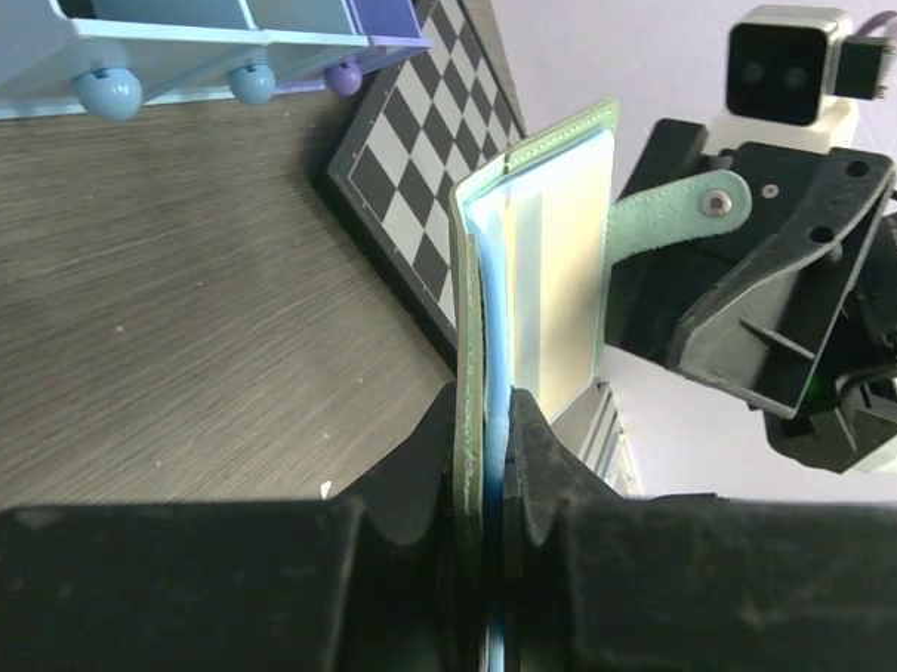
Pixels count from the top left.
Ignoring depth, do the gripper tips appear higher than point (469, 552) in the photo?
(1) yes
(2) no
(1) yes
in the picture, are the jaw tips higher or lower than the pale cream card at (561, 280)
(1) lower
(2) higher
(1) lower
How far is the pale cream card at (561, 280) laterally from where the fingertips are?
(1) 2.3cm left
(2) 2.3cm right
(2) 2.3cm right
